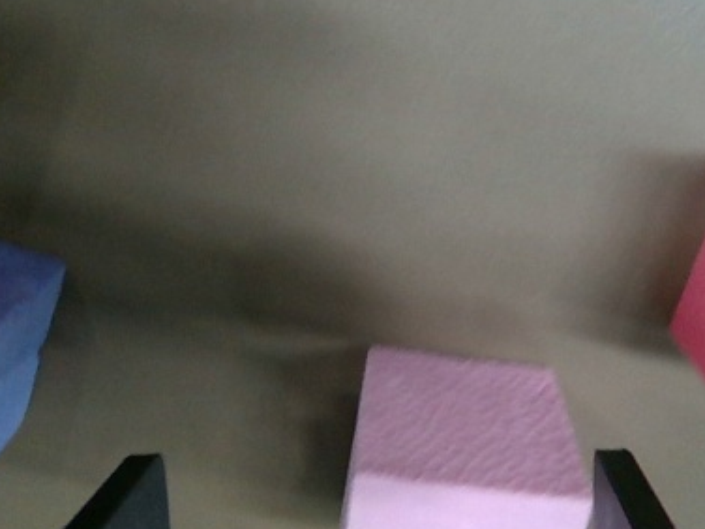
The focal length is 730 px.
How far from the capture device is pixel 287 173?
0.693ft

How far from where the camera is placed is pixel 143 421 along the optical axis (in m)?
0.25

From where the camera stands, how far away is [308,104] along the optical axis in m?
0.20

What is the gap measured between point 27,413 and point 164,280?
0.07m

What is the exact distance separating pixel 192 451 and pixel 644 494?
0.534ft

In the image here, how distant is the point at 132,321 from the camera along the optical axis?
0.770 feet

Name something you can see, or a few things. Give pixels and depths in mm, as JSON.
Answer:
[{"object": "pink block", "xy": [464, 513], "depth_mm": 175}]

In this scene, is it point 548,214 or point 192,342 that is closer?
point 548,214

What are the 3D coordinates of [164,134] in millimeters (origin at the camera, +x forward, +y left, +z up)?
(210, 53, 37)

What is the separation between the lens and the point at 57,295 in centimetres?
23.2

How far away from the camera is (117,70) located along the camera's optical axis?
0.669ft

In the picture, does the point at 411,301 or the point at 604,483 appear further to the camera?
the point at 411,301

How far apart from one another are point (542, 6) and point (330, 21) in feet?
0.19

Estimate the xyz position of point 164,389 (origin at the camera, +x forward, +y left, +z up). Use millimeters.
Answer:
(243, 59, -39)

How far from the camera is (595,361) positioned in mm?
226

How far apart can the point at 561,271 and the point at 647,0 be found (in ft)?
0.27

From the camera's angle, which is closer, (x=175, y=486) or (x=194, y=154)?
(x=194, y=154)

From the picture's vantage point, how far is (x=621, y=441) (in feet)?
0.78
